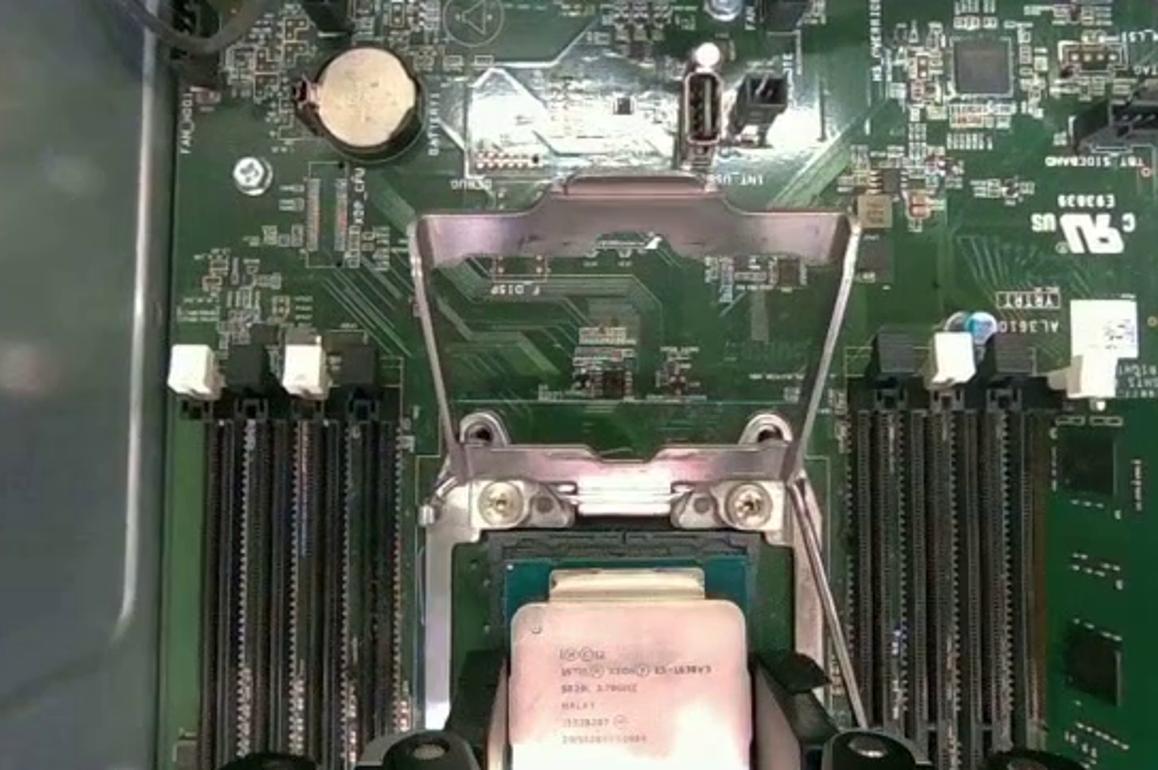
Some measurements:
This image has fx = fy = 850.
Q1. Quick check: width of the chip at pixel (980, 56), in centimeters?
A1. 1.1 centimeters.

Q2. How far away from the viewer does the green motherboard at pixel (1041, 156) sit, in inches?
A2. 6.6 inches.

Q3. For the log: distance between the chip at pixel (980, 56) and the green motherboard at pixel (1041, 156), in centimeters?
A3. 2.4 centimeters.

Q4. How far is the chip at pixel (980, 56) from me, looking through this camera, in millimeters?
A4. 168 millimeters.

